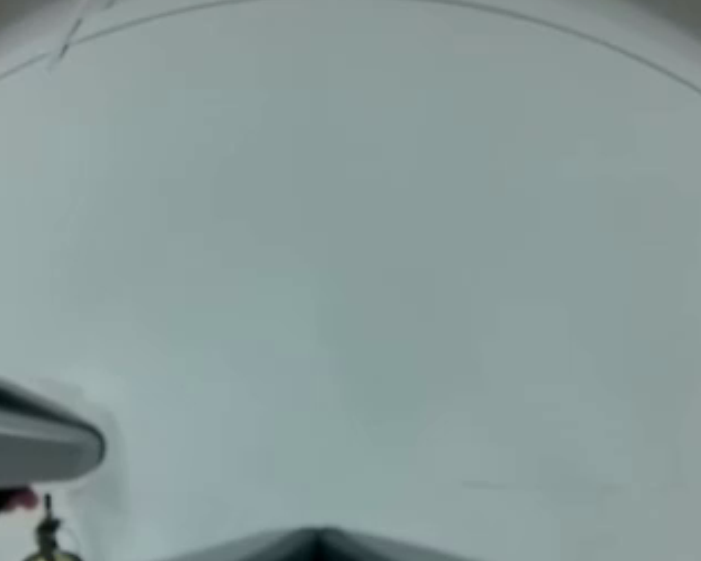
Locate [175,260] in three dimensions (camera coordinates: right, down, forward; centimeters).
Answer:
(-32.7, -4.9, 59.3)

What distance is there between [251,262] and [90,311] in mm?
358

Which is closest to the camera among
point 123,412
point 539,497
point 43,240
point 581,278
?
point 539,497

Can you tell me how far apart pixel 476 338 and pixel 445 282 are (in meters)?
0.106

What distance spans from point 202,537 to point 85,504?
0.274m

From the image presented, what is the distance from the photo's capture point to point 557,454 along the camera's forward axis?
0.472 meters

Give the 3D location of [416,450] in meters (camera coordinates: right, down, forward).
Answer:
(0.110, 0.263, 0.481)

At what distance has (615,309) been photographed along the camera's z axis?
0.551 metres

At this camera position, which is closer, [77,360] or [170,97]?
[77,360]

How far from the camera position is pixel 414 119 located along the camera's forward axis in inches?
26.56

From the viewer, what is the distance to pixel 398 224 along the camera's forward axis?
60.2 centimetres

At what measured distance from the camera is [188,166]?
2.157ft

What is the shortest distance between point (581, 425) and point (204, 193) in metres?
0.814

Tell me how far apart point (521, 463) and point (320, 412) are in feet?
1.142

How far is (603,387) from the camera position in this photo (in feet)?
1.661

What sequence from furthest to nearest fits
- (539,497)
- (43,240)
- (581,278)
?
(43,240), (581,278), (539,497)

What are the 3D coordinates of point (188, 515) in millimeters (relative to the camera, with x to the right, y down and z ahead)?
(-283, 398, 446)

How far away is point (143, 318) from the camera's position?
56.0cm

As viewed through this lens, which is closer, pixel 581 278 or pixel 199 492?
pixel 199 492

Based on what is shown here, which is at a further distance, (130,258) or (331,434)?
(130,258)

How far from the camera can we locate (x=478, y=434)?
1.599ft

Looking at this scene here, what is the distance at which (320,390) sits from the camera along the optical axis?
1.688ft

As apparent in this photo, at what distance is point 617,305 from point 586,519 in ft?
1.291
